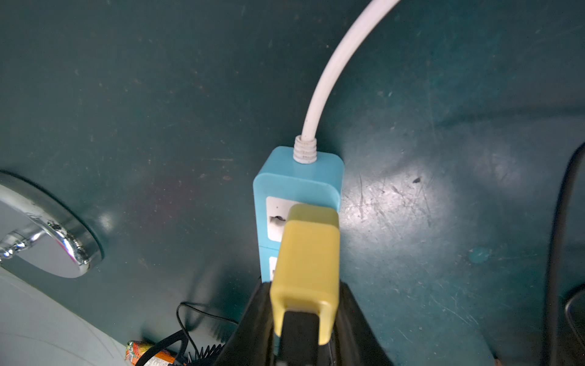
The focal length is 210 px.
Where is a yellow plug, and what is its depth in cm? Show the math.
Position in the image: (305, 282)
Endpoints: (276, 266), (339, 279)
Span in pixels = √((339 − 276)² + (279 − 266)²) = 64 px
True span ≈ 2.3 cm
Distance = focal length × true span ÷ span in pixels = 210 × 2.3 ÷ 64 = 7.5 cm
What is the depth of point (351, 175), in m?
0.132
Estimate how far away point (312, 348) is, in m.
0.062
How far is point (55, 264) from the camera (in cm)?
26.2
